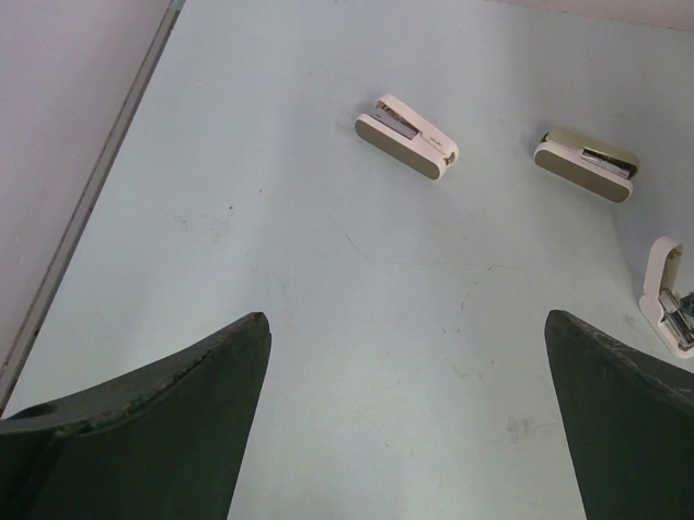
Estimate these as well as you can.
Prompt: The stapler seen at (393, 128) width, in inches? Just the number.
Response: 1.9

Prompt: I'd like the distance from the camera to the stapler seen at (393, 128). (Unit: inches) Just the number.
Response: 18.6

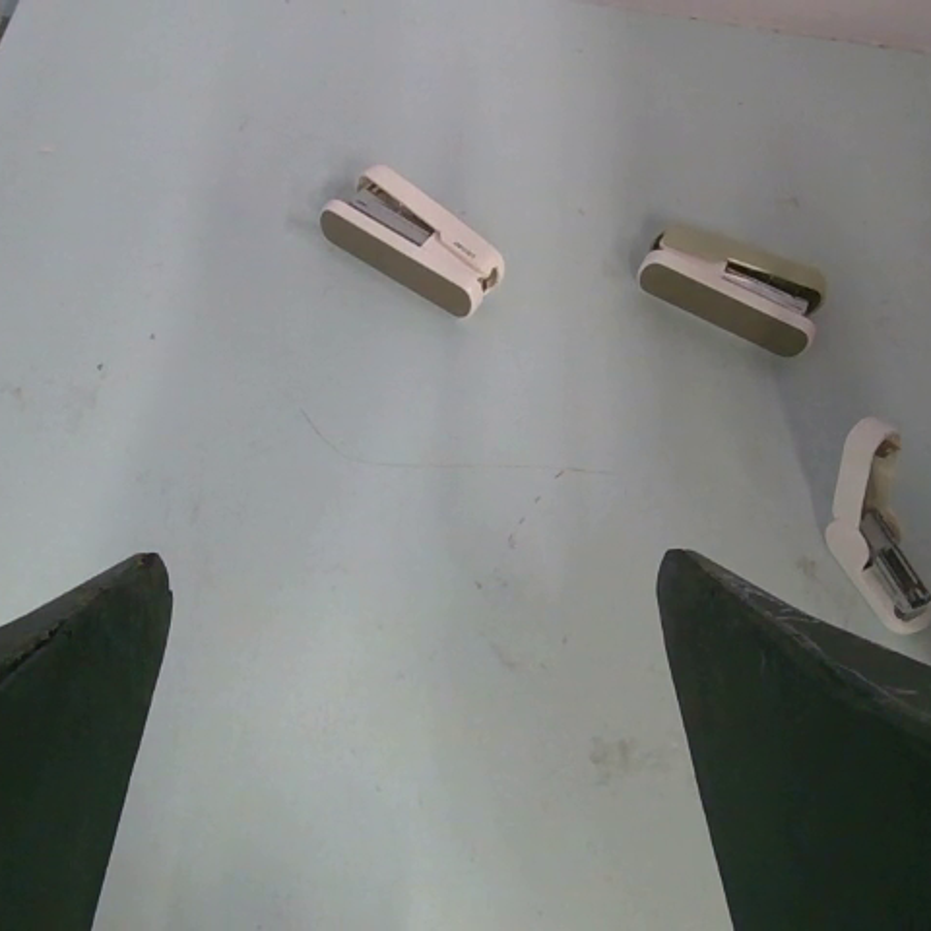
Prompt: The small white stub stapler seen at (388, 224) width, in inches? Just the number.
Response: 1.9

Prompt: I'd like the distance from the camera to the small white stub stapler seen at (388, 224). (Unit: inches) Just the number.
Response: 18.6

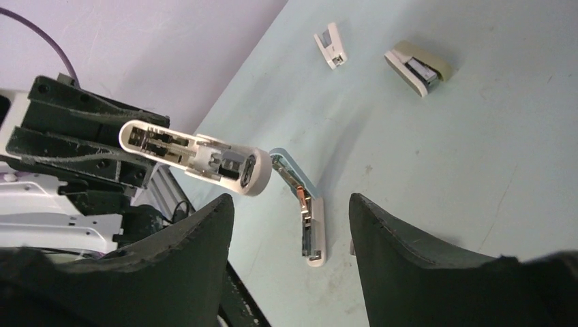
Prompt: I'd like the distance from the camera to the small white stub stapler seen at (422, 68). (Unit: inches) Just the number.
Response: 16.6

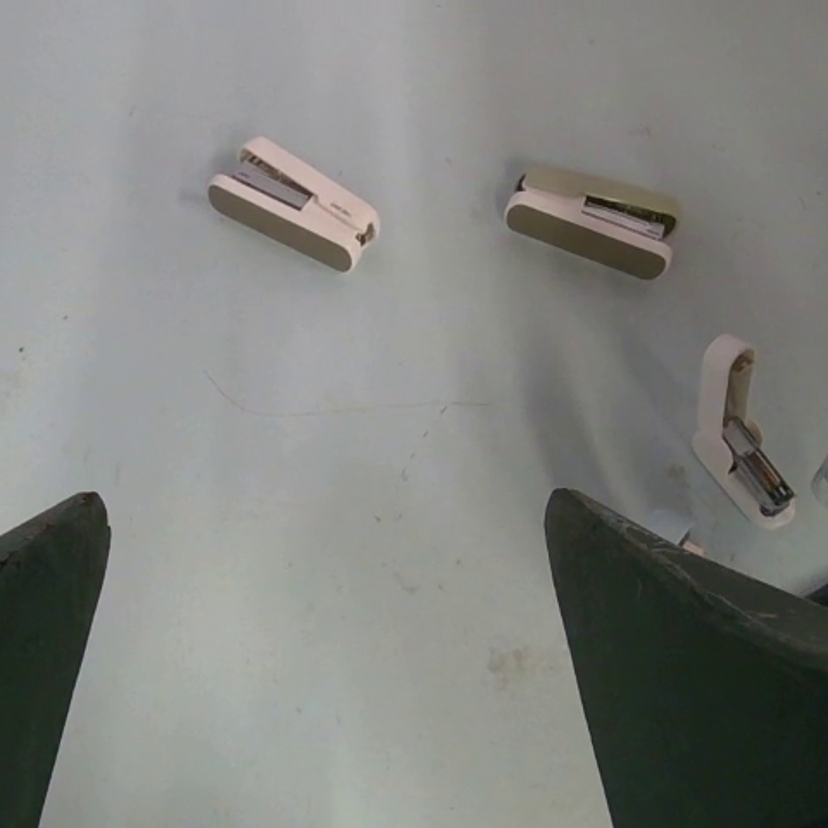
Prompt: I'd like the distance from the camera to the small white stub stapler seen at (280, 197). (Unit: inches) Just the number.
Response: 17.8

